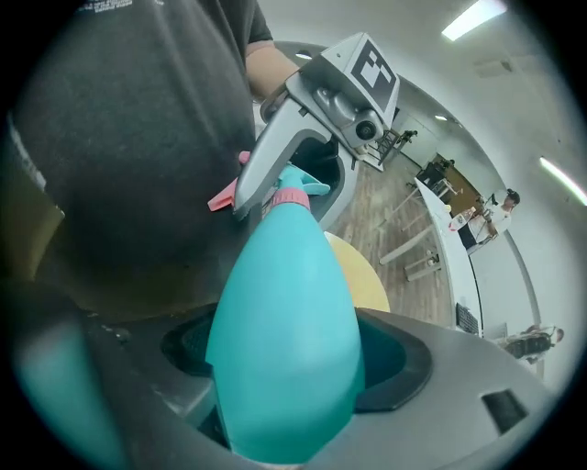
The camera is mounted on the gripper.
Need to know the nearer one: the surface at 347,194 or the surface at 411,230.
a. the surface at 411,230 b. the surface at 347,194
b
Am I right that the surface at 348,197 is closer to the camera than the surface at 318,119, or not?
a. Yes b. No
b
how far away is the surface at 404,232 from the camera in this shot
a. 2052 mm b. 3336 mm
a
